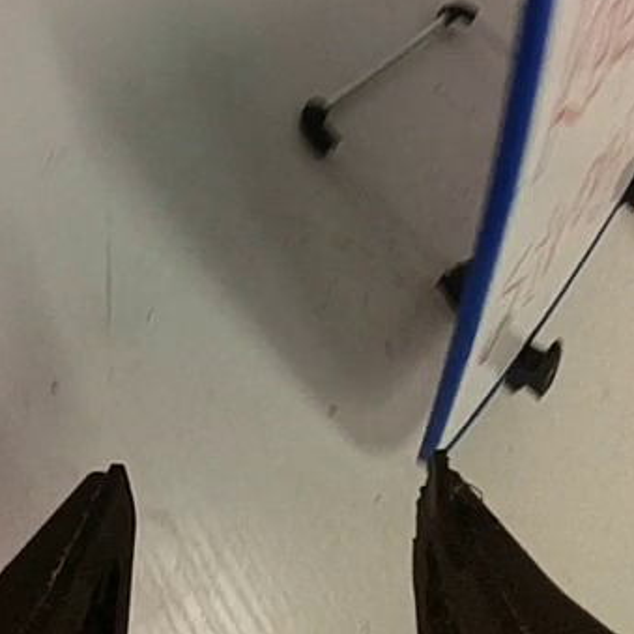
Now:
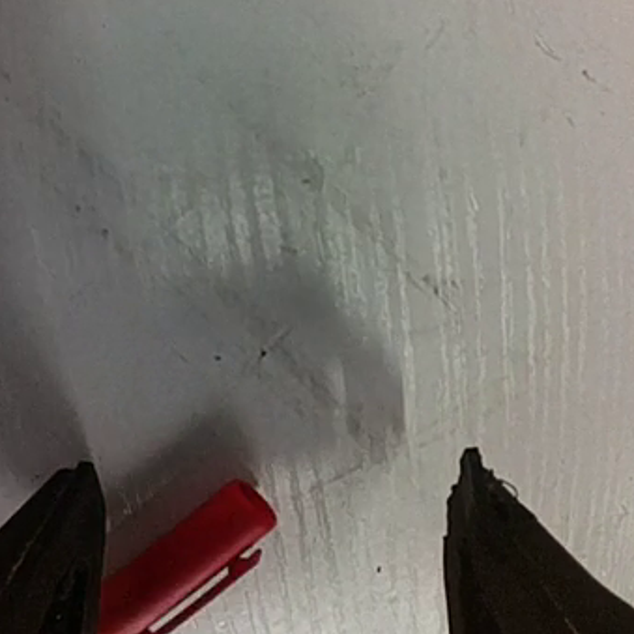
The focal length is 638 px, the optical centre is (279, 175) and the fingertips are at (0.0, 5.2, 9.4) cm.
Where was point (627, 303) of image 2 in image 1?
[288, 502]
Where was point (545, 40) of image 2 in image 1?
[181, 385]
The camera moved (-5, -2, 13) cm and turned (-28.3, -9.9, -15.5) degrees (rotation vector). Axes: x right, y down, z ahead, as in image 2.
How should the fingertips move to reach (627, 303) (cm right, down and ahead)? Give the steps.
Same point in image 1: (288, 502)
Lens distortion: too large to triangulate
Estimated depth ≈ 12.7 cm
Right of the camera ≈ 7.8 cm
Down from the camera ≈ 2.9 cm
From the fingertips = (right, down, depth) - fingertips = (7.8, 2.9, 12.7) - (0.0, 5.2, 9.4) = (7.8, -2.3, 3.3) cm
Between the fingers? no
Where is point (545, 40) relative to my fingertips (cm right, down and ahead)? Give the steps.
Same point in image 1: (181, 385)
Lens distortion: too large to triangulate
Estimated depth ≈ 11.2 cm
Right of the camera ≈ 5.0 cm
Down from the camera ≈ -2.6 cm
From the fingertips = (right, down, depth) - fingertips = (5.0, -2.6, 11.2) - (0.0, 5.2, 9.4) = (5.0, -7.8, 1.8) cm
Between the fingers? no
